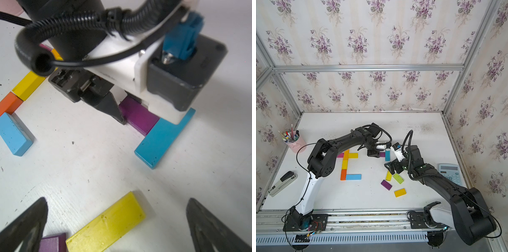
the yellow block at [104, 224] approach depth from fingertips: 3.1 cm
sideways and up-down gripper shift to the yellow block at [104, 224]: left by 1.0 cm / down by 7.3 cm
